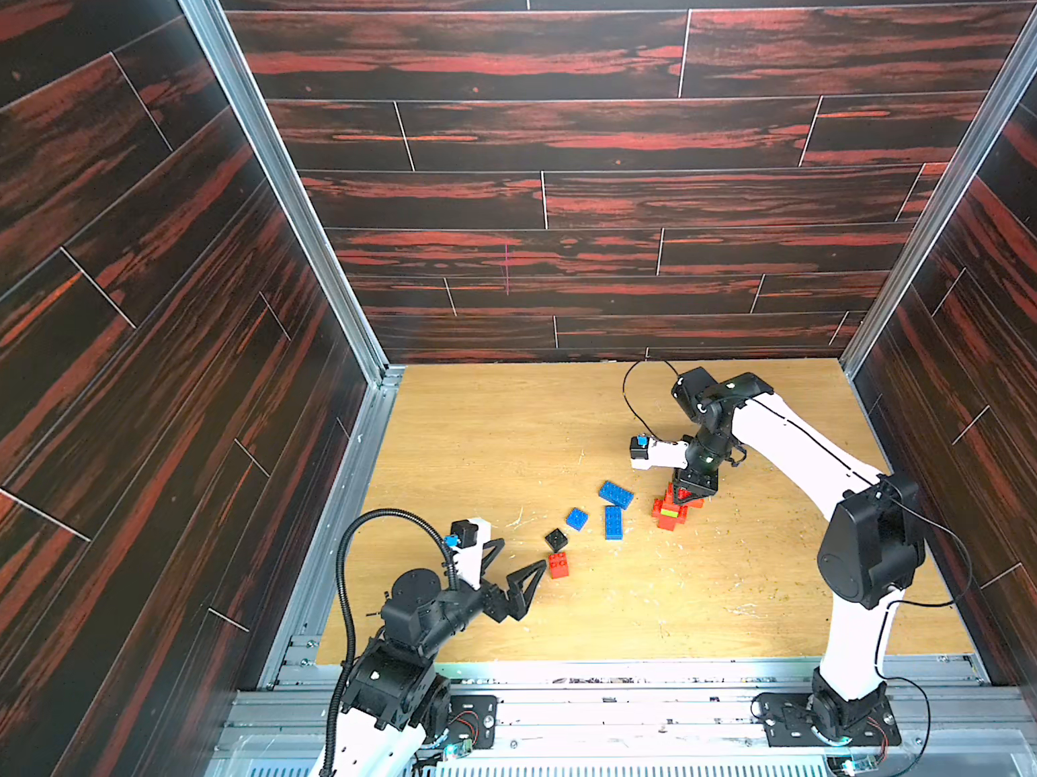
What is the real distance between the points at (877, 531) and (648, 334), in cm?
76.7
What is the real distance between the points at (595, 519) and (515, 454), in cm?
23.4
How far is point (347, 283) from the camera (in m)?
1.06
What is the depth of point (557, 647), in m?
0.83
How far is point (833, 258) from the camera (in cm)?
101.7
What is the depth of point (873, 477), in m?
0.52
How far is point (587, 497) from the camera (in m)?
1.01
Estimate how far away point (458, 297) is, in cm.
107.8
